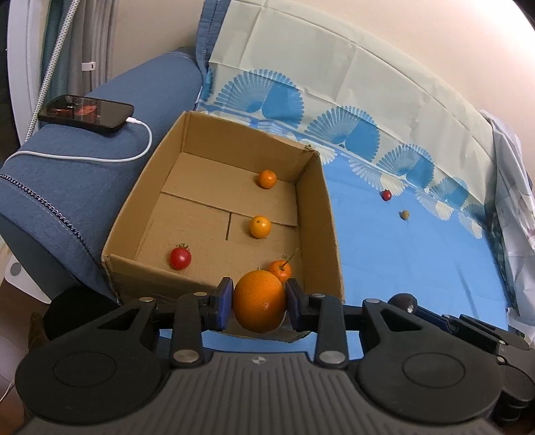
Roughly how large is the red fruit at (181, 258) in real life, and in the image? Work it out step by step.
Actual size ~ 3.1 cm
Edge pixels: (174, 248), (187, 267)
Size in the image = sqrt((187 - 174)**2 + (267 - 248)**2) = 23 px
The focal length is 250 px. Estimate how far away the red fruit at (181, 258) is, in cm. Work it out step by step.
Distance from the camera = focal length * actual size / size in the image = 250 * 3.1 / 23 = 33.7 cm
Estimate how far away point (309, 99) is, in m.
0.68
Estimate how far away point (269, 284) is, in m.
0.13
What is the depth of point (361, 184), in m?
0.70
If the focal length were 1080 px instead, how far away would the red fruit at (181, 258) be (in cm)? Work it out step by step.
Distance from the camera = focal length * actual size / size in the image = 1080 * 3.1 / 23 = 145.6 cm
